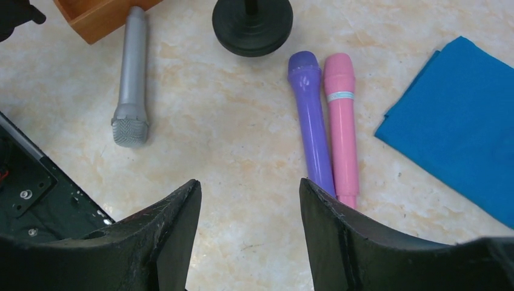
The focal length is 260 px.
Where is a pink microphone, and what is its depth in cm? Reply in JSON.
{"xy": [339, 77], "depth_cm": 36.2}
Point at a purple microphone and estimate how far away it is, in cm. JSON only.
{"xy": [304, 77], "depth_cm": 36.2}
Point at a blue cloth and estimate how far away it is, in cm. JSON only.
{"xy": [447, 125], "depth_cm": 36.5}
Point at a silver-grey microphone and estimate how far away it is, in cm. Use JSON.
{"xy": [129, 121], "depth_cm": 35.3}
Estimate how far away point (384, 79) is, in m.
0.41
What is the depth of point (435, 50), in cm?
41.5
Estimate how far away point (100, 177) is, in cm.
37.9
